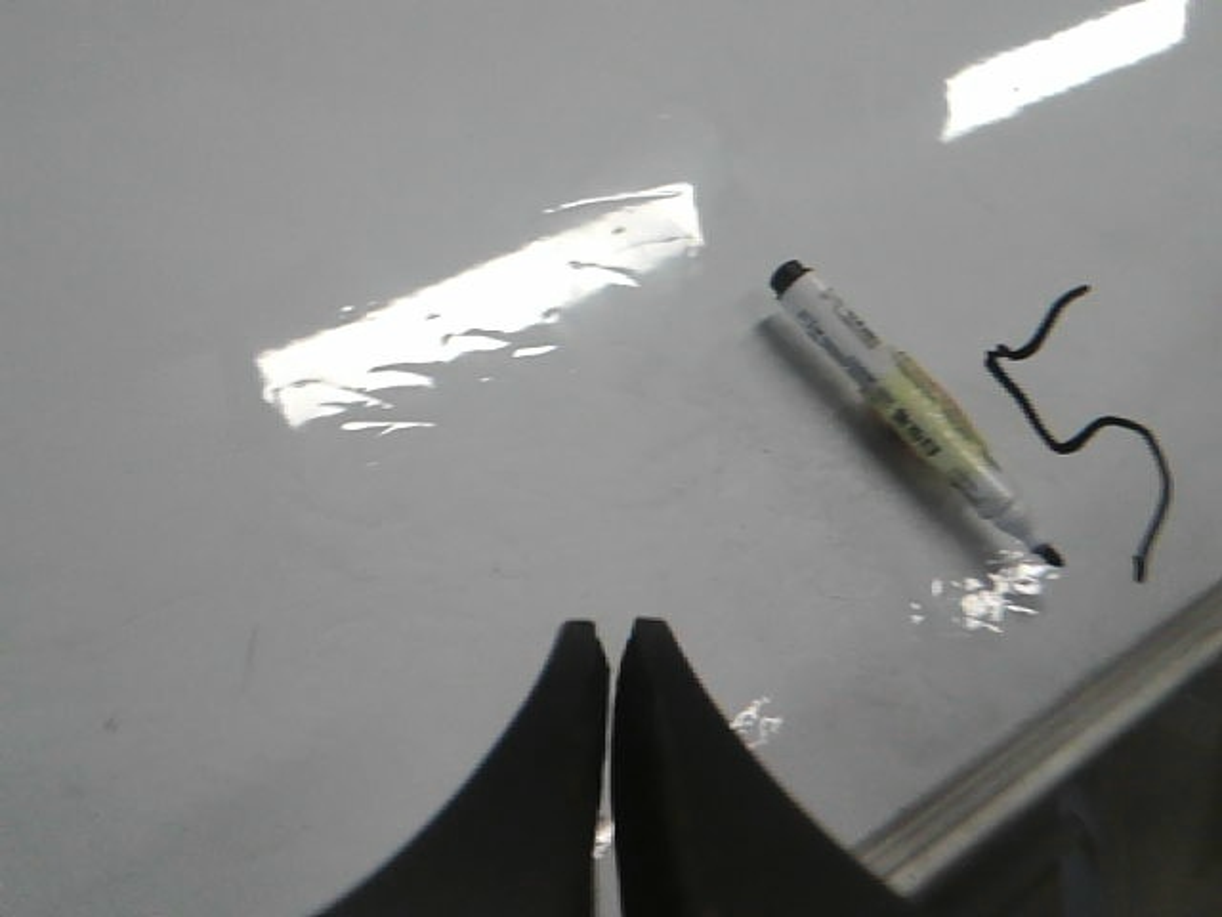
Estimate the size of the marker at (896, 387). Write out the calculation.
Physical size ~ 11.5 cm
Edges: (777, 268), (1030, 521)
Size in the image = sqrt((1030 - 777)**2 + (521 - 268)**2) = 358 px
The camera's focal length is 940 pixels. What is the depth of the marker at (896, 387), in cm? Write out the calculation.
Depth = focal length * physical size / size in the image = 940 * 11.5 / 358 = 30.2 cm
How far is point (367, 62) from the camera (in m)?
0.330
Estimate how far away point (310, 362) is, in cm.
28.5
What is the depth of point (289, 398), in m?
0.280
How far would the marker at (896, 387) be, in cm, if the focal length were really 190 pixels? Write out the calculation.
Depth = focal length * physical size / size in the image = 190 * 11.5 / 358 = 6.1 cm
